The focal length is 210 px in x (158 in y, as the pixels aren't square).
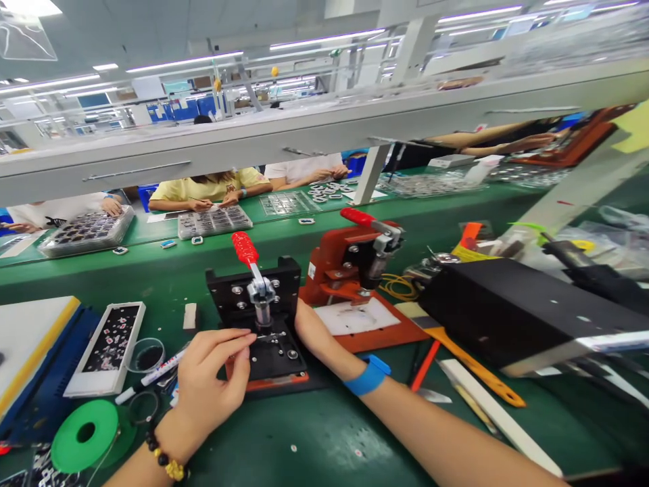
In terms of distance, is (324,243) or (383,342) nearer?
(324,243)

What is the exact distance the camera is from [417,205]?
103.7cm

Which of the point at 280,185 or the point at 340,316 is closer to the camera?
the point at 340,316

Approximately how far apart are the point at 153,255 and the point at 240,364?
0.545 meters

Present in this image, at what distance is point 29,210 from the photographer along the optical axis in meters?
0.521

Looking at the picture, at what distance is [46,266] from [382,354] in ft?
3.271

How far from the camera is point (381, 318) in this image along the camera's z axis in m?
0.455

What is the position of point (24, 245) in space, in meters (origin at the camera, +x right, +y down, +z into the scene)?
(-1.202, 0.010, 0.450)

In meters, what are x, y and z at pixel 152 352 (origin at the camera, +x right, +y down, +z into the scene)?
(-0.281, 0.262, 0.287)

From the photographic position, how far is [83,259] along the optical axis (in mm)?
471

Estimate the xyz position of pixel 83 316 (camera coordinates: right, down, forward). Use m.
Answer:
(-0.421, 0.189, 0.249)

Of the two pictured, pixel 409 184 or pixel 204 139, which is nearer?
pixel 204 139

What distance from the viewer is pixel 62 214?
622 mm

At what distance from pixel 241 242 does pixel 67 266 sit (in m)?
0.767

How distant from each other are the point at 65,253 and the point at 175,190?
601 millimetres

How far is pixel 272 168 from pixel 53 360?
4.268 feet

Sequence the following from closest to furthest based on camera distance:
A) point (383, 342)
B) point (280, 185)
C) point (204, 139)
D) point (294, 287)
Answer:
point (204, 139)
point (294, 287)
point (383, 342)
point (280, 185)

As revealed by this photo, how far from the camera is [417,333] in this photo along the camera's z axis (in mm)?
451

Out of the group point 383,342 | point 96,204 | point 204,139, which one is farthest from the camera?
point 96,204

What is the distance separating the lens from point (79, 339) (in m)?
0.229

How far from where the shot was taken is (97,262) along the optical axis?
0.469 m

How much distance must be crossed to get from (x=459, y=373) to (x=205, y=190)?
3.398 feet

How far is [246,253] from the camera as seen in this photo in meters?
0.208
